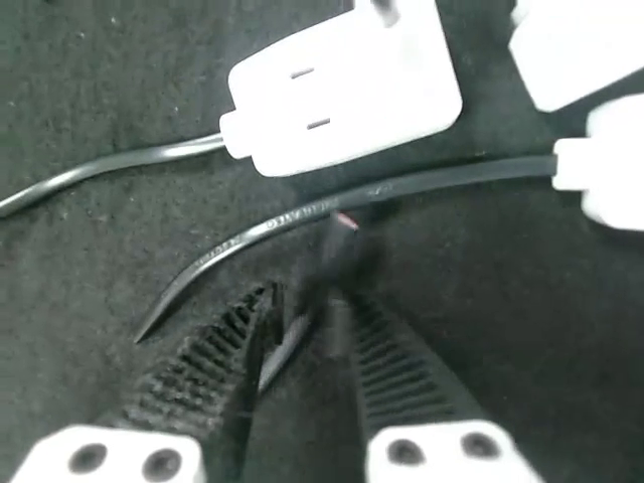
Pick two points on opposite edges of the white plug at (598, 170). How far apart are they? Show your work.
Actual size: about 2.6 cm
Endpoints: (598, 107), (598, 221)
Size in the image = 221 - 107 = 114 px
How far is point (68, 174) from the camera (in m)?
0.135
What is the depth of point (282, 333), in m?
0.129
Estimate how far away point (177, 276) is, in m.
0.135
